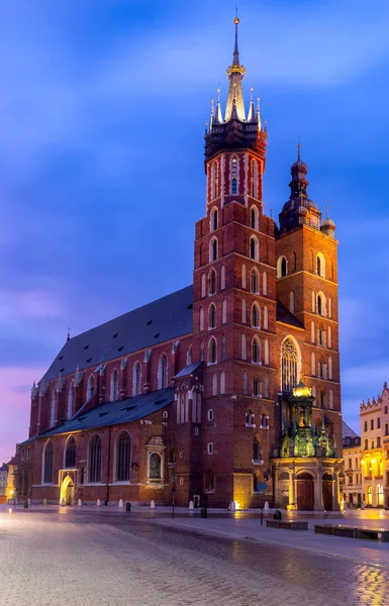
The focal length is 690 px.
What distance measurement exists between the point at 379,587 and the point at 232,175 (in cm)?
5578

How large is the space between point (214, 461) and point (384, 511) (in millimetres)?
19242

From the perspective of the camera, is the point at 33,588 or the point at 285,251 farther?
the point at 285,251

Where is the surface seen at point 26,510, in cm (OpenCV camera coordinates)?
(-1381, 1710, 5691)

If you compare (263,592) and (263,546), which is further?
(263,546)

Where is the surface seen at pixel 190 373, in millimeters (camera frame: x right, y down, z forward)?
(-358, 6215, 61156)

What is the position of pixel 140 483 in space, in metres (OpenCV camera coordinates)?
(-4.65, 15.67, 60.03)

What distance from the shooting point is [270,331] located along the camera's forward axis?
62.9 meters

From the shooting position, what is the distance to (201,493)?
194ft

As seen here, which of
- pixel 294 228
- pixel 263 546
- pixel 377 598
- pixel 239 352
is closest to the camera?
pixel 377 598

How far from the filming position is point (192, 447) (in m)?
59.5

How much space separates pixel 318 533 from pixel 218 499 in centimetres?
2885

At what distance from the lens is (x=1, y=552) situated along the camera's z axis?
63.6 feet

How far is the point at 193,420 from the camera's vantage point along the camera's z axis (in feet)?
198

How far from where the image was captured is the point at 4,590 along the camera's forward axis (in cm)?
1267

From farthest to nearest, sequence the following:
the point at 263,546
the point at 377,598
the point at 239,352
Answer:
the point at 239,352, the point at 263,546, the point at 377,598

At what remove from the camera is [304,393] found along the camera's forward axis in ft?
198

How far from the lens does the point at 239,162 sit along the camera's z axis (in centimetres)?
6694

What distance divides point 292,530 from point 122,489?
3474 cm

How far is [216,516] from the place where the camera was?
46000 mm

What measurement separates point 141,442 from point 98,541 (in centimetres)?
3822

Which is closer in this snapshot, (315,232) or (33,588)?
(33,588)

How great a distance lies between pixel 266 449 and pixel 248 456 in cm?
249
